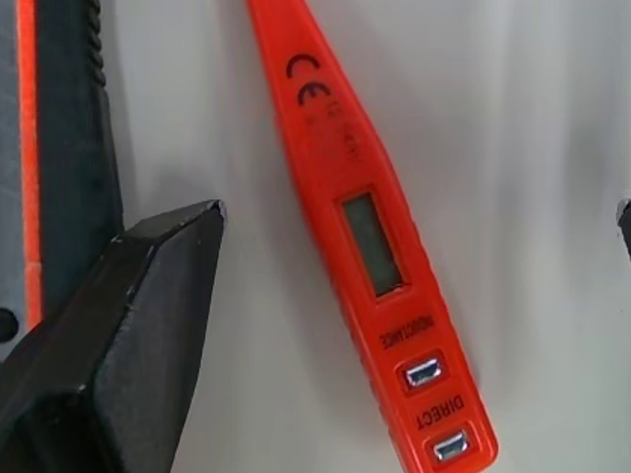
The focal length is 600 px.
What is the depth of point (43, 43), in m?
0.084
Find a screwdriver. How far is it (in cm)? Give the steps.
Location: (347, 185)
Edges: (291, 170), (378, 137)
Size in the image = sqrt((378 - 291)**2 + (170 - 137)**2) = 93 px
True size ~ 1.6 cm
Depth = focal length * true size / size in the image = 600 * 1.6 / 93 = 10.3 cm
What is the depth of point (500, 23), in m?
0.112
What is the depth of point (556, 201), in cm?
11.6
